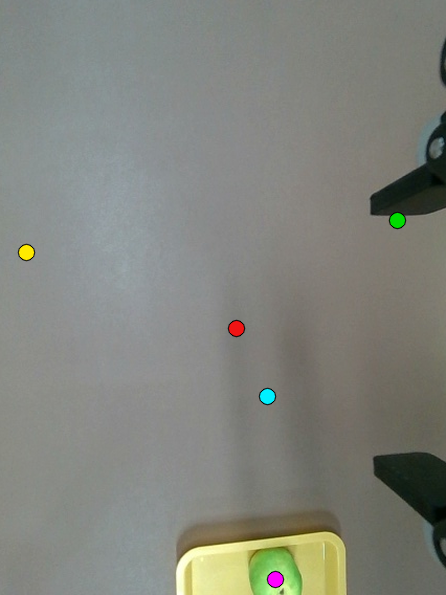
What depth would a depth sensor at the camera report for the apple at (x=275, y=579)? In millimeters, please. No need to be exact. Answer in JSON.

{"estimate_mm": 558}

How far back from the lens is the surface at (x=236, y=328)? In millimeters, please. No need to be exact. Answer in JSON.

{"estimate_mm": 618}

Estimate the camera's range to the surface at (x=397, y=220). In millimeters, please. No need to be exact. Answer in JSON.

{"estimate_mm": 655}

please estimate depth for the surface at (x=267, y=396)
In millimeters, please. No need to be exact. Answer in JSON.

{"estimate_mm": 627}

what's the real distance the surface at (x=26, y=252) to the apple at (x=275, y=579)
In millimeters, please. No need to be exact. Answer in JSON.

{"estimate_mm": 580}

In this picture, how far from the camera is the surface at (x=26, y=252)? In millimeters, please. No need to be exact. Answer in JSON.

{"estimate_mm": 573}

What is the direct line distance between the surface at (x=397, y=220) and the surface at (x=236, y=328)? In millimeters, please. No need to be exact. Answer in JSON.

{"estimate_mm": 318}

